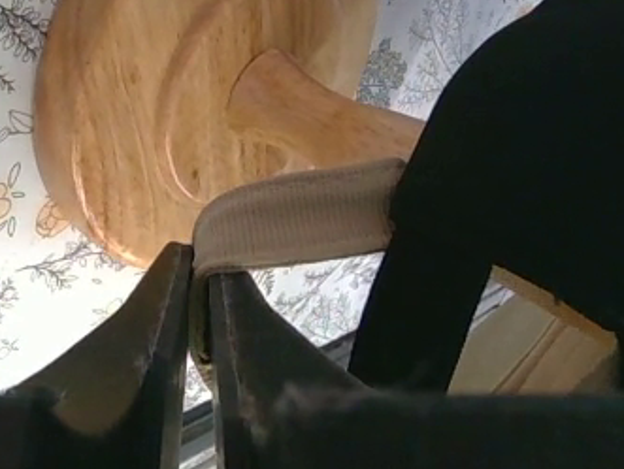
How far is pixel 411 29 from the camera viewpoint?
0.38 m

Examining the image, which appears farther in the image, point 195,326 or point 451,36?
point 451,36

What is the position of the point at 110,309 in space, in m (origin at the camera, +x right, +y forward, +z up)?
(-0.083, 0.297, -0.031)

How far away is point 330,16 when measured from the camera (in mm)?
273

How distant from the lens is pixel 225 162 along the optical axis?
26.2cm

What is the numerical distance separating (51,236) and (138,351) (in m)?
0.17

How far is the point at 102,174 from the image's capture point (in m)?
0.22

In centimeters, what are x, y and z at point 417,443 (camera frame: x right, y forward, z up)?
(0.5, 3.5, -0.9)

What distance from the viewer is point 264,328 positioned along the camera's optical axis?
0.328 feet

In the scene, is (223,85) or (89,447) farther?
(223,85)

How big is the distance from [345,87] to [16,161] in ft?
0.47

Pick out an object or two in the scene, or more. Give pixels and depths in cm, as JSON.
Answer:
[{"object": "wooden stand", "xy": [191, 44], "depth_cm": 22.1}]

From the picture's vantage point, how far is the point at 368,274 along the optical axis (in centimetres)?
51.7

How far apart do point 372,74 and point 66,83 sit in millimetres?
202

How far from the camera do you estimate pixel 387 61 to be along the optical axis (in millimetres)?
377

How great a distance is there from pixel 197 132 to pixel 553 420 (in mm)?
216

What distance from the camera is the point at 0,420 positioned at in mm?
33

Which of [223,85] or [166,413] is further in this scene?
[223,85]
